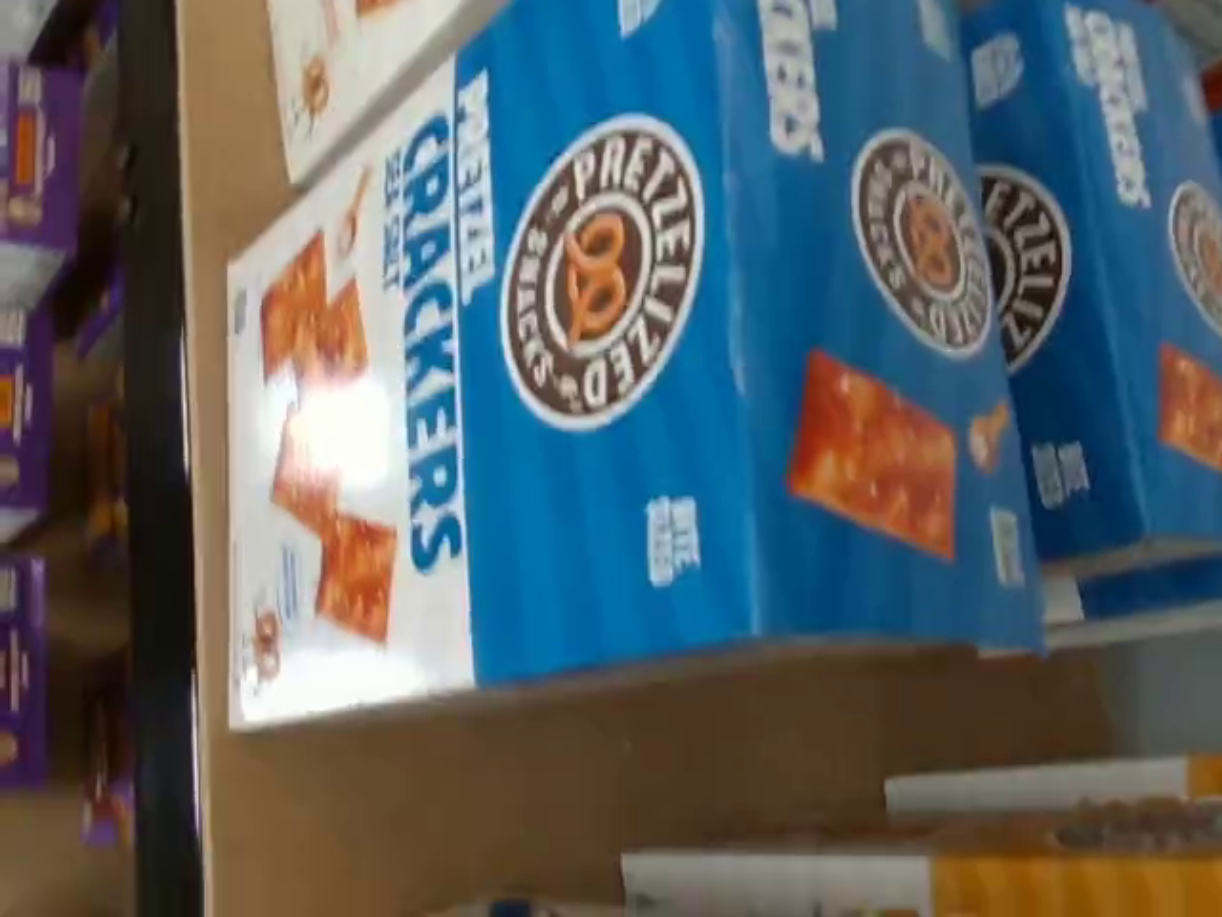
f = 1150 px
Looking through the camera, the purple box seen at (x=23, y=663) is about 714 millimetres away.
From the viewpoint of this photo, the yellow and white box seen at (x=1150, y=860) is 247 millimetres away.
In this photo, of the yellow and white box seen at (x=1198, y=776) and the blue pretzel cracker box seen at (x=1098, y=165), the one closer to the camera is the blue pretzel cracker box.
